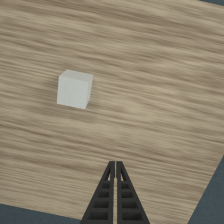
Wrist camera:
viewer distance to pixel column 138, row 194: 39.0 cm.
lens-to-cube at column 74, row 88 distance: 27.0 cm.
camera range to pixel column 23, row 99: 32.4 cm.
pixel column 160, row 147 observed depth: 34.4 cm.
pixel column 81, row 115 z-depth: 32.9 cm.
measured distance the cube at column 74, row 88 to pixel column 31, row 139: 14.6 cm.
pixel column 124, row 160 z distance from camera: 35.9 cm.
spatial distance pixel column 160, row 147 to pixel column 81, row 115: 14.2 cm.
